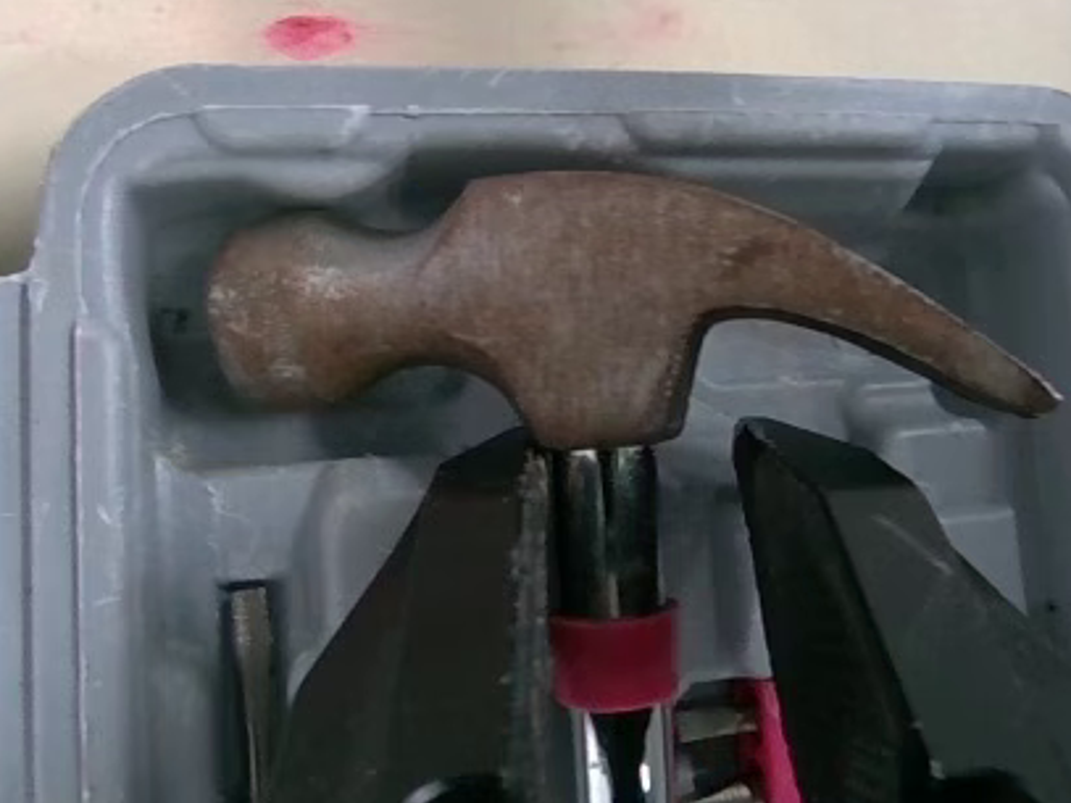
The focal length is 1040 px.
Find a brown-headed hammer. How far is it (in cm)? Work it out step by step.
Location: (601, 290)
Edges: (206, 309), (946, 309)
Size in pixels = 946 - 206 = 740 px
Physical size ~ 6.6 cm
Distance from the camera = focal length * physical size / size in pixels = 1040 * 6.6 / 740 = 9.3 cm
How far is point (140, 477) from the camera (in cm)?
9.3
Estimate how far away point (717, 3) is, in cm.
12.9
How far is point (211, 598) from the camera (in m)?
0.095
